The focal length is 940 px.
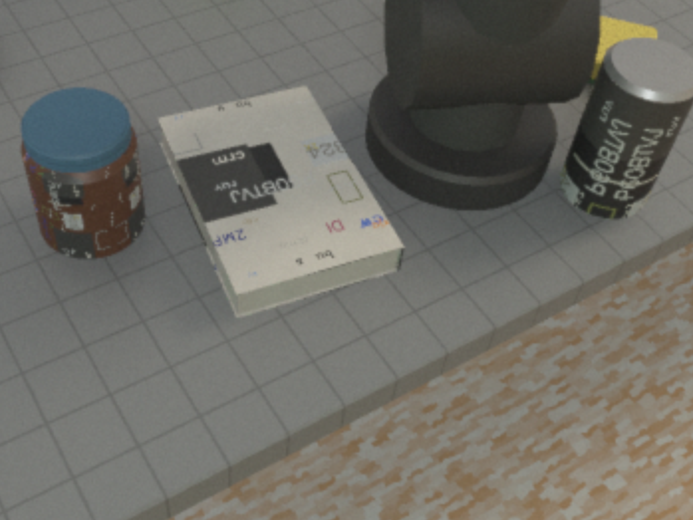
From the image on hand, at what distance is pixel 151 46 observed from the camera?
778 millimetres

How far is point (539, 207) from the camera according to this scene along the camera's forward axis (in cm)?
69.9

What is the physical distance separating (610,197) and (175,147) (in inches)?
12.36

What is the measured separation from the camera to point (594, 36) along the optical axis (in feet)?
1.986

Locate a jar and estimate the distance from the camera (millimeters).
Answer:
(84, 171), 565 millimeters

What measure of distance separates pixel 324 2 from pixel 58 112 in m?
0.335

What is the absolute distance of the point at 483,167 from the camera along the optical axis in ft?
2.199

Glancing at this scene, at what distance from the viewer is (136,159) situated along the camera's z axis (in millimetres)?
595

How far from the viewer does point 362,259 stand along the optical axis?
619mm

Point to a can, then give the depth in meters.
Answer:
(628, 126), 0.625 meters

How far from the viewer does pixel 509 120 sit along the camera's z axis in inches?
26.23

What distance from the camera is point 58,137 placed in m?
0.564

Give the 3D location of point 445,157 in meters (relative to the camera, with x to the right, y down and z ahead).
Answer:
(0.071, -0.074, 0.673)

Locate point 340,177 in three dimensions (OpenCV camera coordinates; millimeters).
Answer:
(-4, -59, 664)
